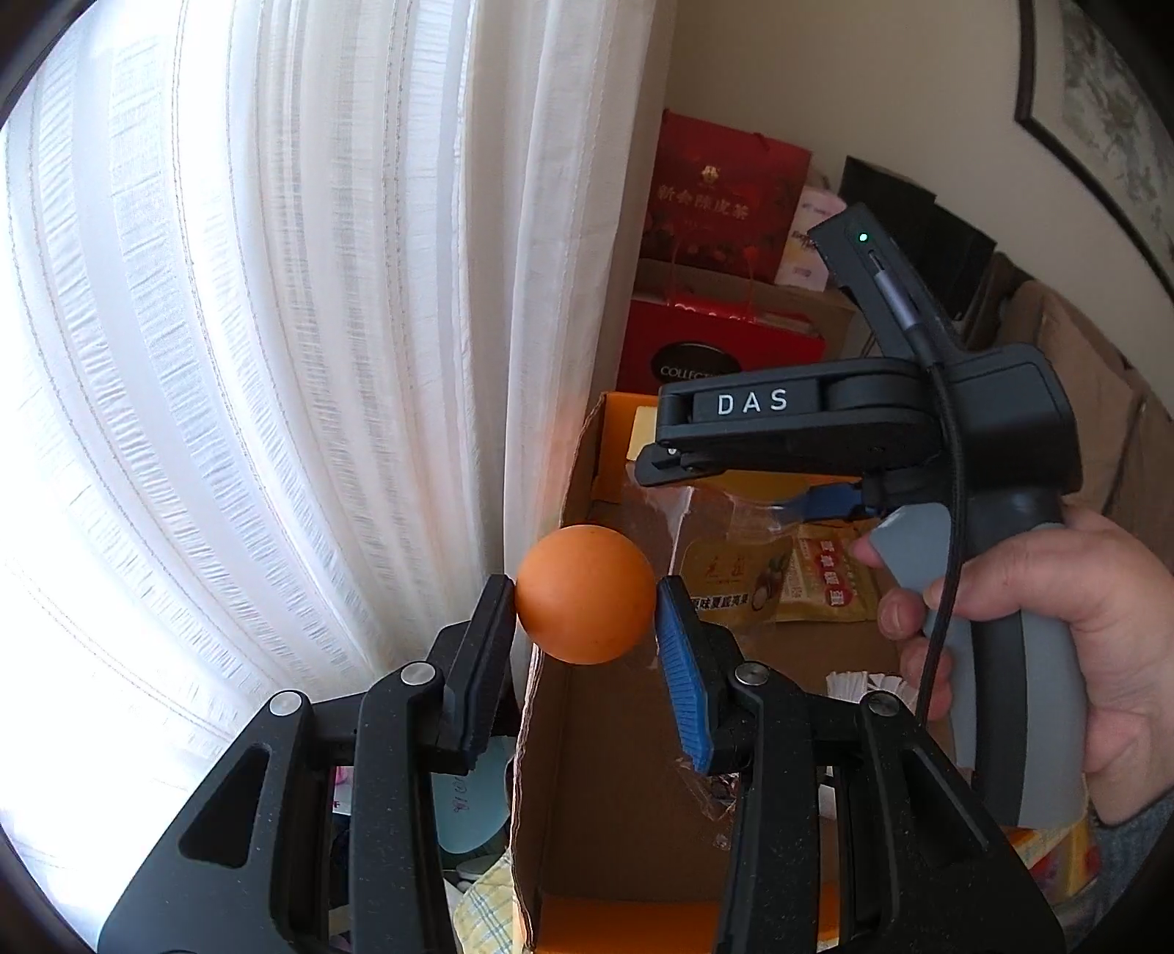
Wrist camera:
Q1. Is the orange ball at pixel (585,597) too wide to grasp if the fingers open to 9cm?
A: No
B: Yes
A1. A

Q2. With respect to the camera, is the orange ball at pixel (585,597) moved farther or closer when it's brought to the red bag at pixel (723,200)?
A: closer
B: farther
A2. B

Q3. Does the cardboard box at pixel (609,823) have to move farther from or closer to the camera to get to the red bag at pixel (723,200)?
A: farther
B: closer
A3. A

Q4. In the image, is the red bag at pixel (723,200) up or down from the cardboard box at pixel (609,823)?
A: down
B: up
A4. B

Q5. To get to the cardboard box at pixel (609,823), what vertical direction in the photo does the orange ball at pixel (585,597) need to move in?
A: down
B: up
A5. A

